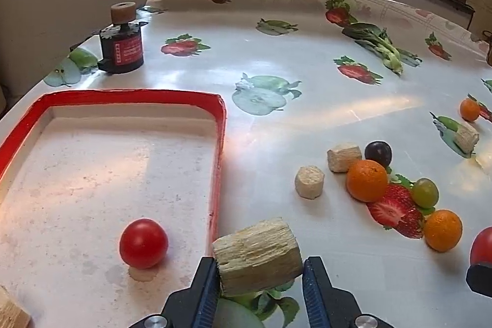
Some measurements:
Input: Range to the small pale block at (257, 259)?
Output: 11.5 centimeters
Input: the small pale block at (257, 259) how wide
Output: 3.3 centimeters
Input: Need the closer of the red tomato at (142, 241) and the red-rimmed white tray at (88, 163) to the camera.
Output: The red tomato
